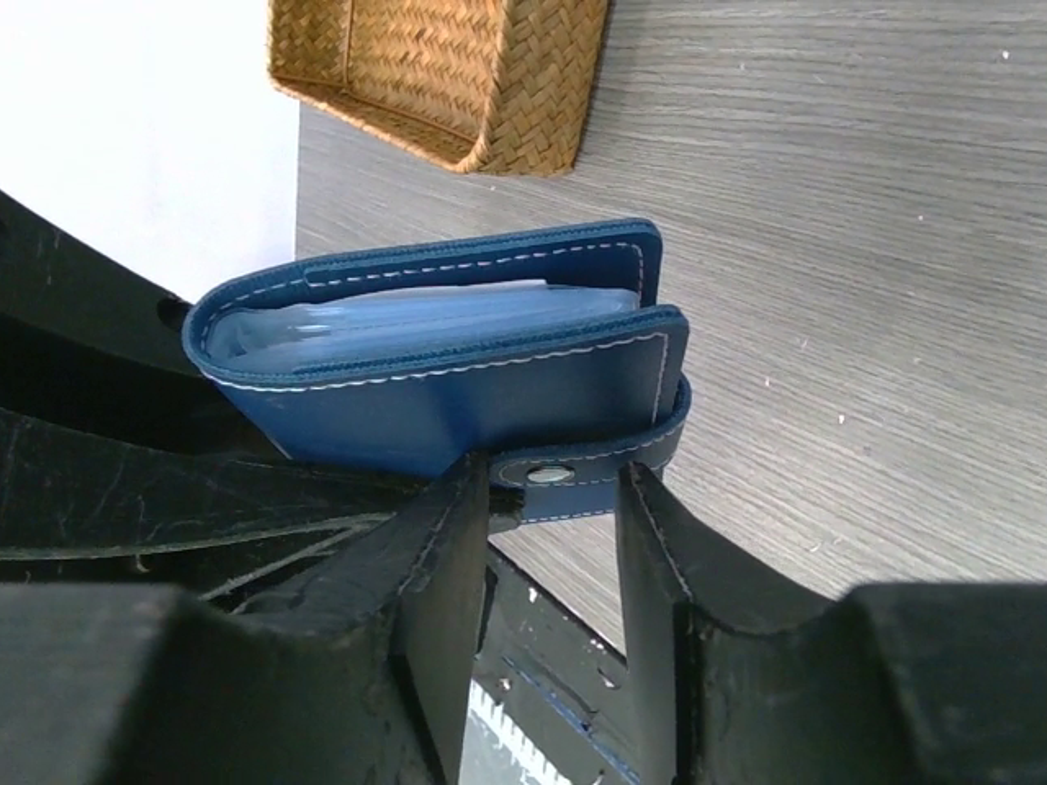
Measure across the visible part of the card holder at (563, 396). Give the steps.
Actual span ≈ 7.0 cm
Opposite edges: (242, 411), (682, 359)
Span in the image = sqrt((682 - 242)^2 + (411 - 359)^2) = 443 px
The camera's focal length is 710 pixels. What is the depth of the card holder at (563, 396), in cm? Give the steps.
Depth = focal length * actual span / span in the image = 710 * 7.0 / 443 = 11.2 cm
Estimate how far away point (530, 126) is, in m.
0.326
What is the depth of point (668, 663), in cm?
6.6
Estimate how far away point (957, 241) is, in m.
0.235
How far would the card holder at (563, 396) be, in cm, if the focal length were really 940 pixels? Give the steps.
Depth = focal length * actual span / span in the image = 940 * 7.0 / 443 = 14.9 cm
